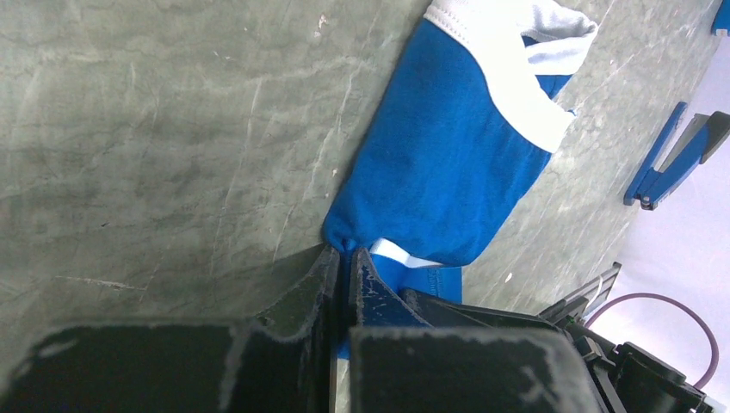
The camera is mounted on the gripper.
From the wrist camera, does the blue cloth seen at (448, 163) show up left or right of the gripper?
[a] left
[b] right
[b]
How far must you still advance to be level with the blue cloth seen at (448, 163)?
[a] 2.7 in
[b] 1.4 in
[b]
